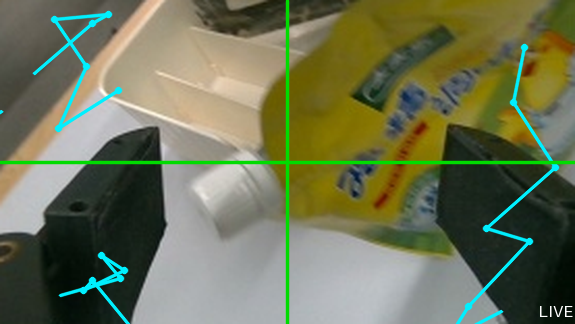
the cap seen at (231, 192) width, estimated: 2.2 centimetres
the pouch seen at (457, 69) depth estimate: 15.3 centimetres
